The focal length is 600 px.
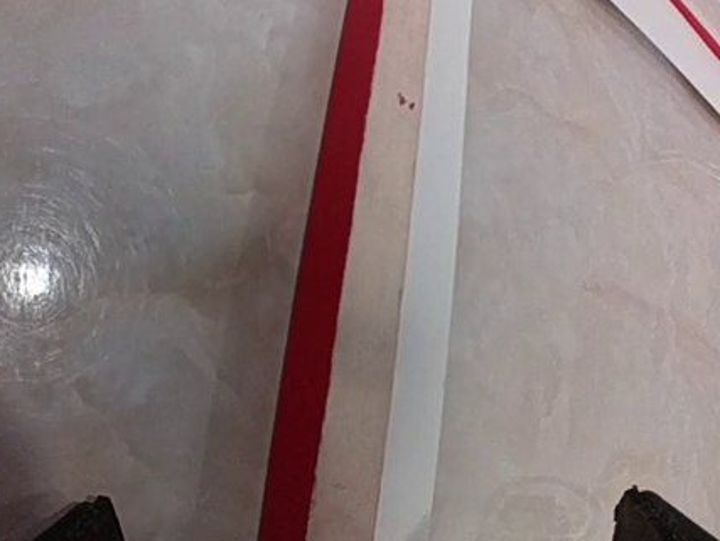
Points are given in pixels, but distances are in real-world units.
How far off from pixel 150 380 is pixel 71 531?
1.48 inches

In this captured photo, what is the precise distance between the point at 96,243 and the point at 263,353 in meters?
0.043

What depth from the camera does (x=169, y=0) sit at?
128 mm

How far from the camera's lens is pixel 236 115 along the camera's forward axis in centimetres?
13.4

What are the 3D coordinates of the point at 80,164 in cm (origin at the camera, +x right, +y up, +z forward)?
(-5.7, 2.1, 11.1)

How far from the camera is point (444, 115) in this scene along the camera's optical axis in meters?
0.170

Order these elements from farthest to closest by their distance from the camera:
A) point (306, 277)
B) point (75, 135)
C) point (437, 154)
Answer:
point (437, 154) → point (306, 277) → point (75, 135)

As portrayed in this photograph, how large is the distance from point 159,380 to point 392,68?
3.53 inches

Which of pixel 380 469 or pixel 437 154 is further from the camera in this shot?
pixel 437 154

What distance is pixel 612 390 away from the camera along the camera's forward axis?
7.84 inches

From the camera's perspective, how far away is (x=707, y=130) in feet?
1.015

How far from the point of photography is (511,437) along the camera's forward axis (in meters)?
0.165

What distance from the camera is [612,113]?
23.8 cm

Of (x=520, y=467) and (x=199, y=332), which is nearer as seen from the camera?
(x=199, y=332)

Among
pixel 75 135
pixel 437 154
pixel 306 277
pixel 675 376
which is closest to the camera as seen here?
pixel 75 135

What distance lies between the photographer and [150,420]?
0.363 feet

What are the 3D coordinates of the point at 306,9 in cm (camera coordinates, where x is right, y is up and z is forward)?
(-1.5, 7.1, 15.1)

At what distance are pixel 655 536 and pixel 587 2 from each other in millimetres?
247

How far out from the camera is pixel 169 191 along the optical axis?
12.2 cm

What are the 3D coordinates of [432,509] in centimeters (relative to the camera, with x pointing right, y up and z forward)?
(1.9, -6.1, 14.4)

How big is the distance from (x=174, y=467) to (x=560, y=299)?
0.133 m

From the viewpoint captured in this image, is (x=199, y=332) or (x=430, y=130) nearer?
(x=199, y=332)

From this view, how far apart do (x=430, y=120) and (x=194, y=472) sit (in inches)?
4.43
